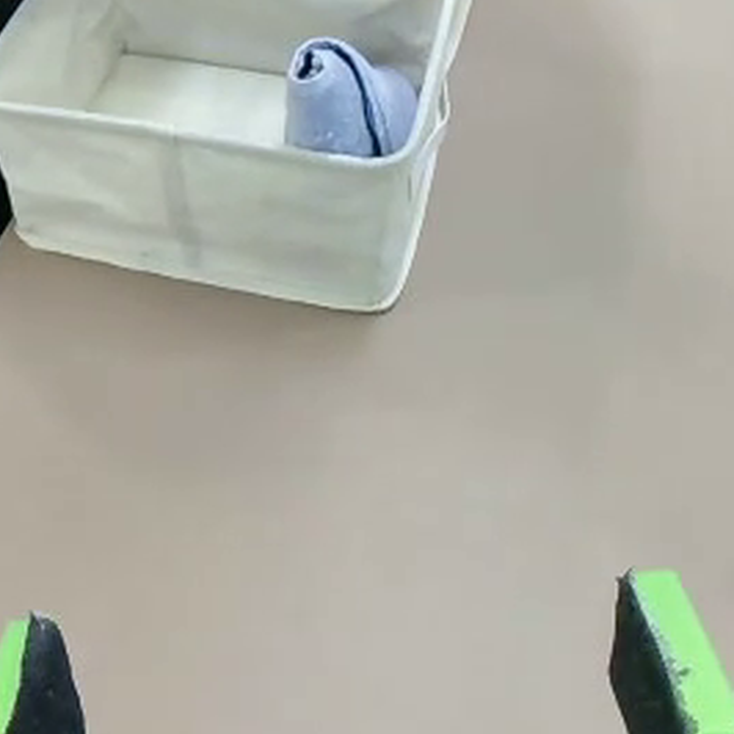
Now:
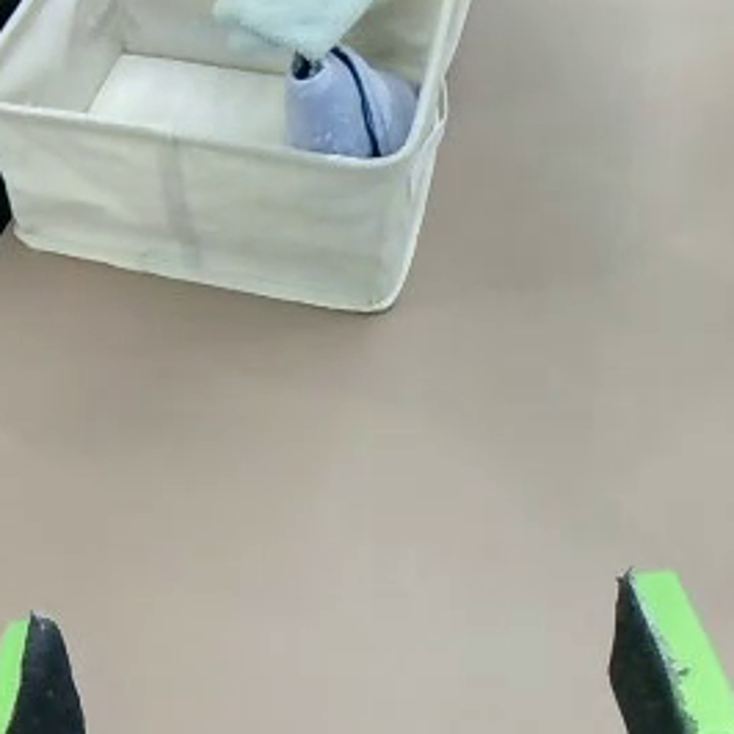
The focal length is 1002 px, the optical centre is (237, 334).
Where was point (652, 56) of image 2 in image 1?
[653, 57]
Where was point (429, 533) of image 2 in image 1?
[429, 533]
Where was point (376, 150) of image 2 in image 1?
[377, 149]
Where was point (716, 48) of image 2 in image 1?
[716, 48]
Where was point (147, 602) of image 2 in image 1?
[147, 601]
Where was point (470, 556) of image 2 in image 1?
[470, 555]
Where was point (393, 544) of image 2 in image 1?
[393, 544]
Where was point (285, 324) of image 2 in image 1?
[286, 323]
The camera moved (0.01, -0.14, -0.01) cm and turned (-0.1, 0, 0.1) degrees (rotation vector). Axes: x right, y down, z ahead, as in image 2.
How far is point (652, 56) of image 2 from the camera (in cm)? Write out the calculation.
In image 1: (653, 57)
Lens distortion: too large to triangulate
Estimated depth ≈ 79.0 cm
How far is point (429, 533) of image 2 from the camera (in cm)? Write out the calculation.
In image 1: (429, 533)
Lens distortion: small
Without the rotation = (429, 533) rotated by (0.1, 0, -0.1) degrees = (429, 531)
Disparity in y = 531 - 533 = -2 px, too small to triangulate
Estimated depth ≈ 57.8 cm
